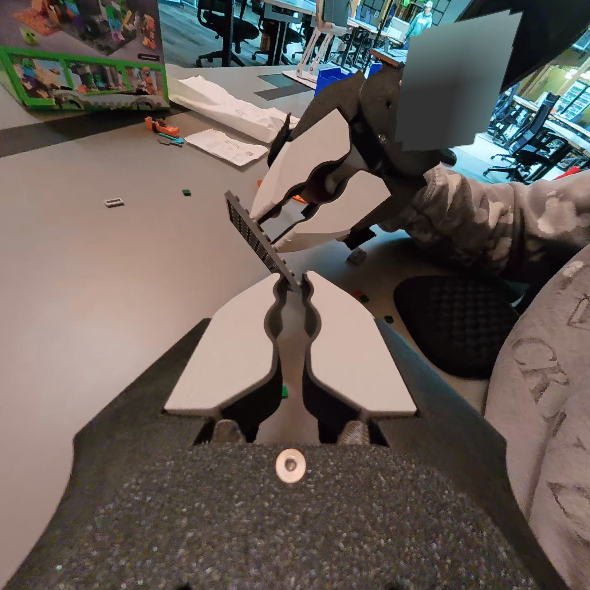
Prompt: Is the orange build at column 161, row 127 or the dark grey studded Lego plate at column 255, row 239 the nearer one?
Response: the dark grey studded Lego plate

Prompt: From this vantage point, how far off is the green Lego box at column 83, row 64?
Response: 0.319 meters

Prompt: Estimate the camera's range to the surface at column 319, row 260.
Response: 0.300 meters

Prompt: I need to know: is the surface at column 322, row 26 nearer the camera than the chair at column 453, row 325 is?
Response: no

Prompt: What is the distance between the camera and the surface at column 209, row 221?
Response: 0.286 meters

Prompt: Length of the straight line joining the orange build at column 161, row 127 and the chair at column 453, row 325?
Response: 0.472 meters

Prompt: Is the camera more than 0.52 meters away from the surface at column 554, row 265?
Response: no

